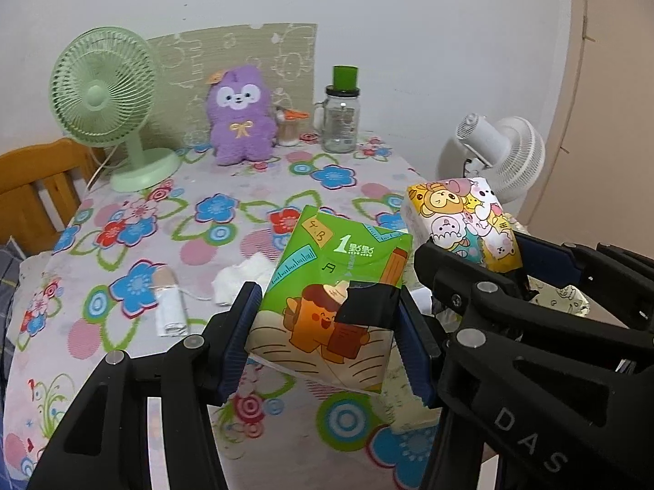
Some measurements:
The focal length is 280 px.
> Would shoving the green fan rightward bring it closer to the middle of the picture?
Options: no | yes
yes
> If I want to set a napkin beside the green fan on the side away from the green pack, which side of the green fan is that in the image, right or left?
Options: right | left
left
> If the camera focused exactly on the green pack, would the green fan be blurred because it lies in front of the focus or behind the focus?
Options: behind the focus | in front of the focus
behind the focus
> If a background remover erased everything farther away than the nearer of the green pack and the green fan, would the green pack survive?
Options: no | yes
yes
